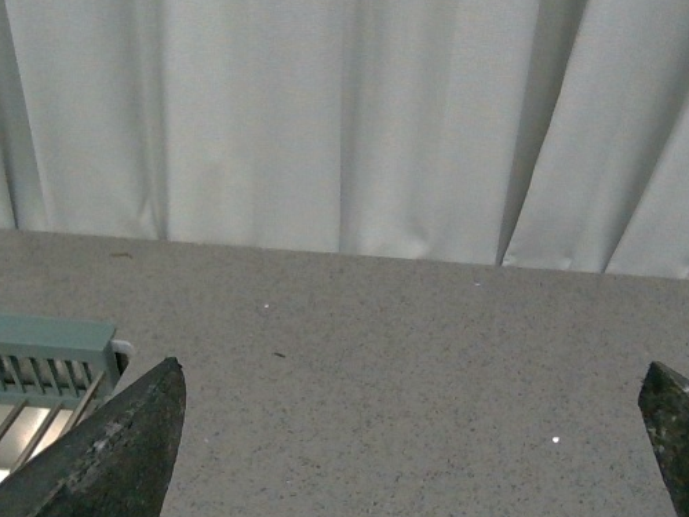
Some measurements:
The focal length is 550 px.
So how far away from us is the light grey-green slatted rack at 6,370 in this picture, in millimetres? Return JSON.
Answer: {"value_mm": 484}
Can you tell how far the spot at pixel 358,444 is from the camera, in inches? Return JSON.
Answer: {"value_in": 16.4}
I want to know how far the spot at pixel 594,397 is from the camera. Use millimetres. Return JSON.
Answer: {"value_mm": 473}
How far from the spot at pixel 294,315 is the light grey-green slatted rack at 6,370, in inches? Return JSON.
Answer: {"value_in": 10.2}
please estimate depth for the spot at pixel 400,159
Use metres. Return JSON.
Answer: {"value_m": 0.588}
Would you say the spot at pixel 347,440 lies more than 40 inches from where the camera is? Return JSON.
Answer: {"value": false}
